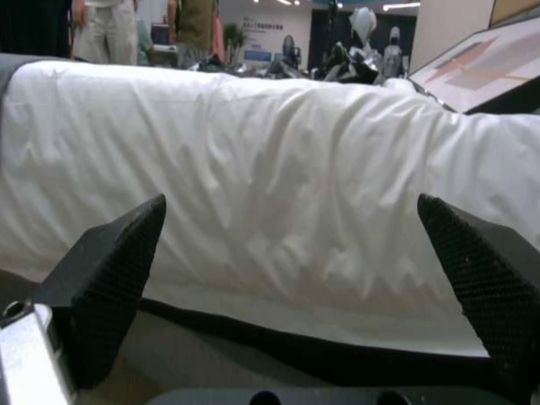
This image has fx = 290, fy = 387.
<question>Are the camera and the spot at (222, 285) less than 20 centimetres apart? Return a boolean.</question>
<answer>False</answer>
<question>I want to know how far the spot at (293, 256) is from the camera. A rough figure will do.</question>
<answer>42 centimetres</answer>
<question>Could you estimate how far the spot at (10, 61) is from the camera? A rough figure will do.</question>
<answer>53 centimetres</answer>
<question>which is deeper the spot at (121, 374) or the spot at (392, 348)</question>
<answer>The spot at (121, 374)</answer>
<question>Depth estimate for the spot at (356, 314), please. A rough figure will do.</question>
<answer>42 centimetres</answer>
<question>So is the spot at (104, 122) further from the camera than 20 centimetres, would you say? Return a boolean.</question>
<answer>True</answer>
